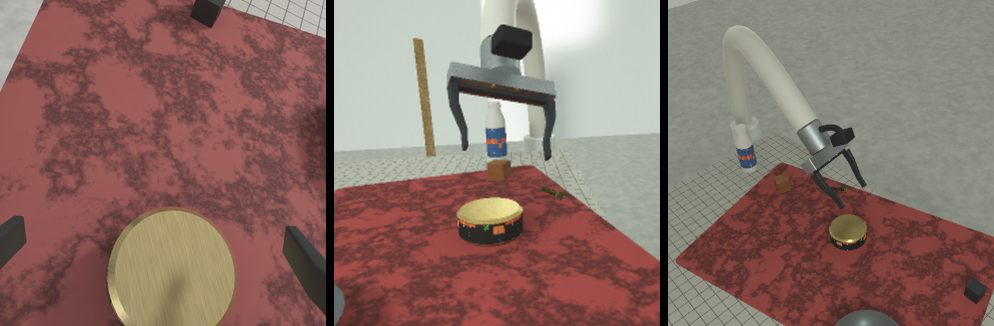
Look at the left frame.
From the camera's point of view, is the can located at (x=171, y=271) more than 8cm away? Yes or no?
Yes.
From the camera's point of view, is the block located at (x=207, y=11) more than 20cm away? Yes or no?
Yes.
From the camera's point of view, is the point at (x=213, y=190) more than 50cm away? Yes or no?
No.
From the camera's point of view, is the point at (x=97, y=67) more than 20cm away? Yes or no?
Yes.
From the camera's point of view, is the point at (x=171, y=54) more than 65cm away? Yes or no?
No.
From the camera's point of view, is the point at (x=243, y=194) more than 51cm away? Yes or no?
No.
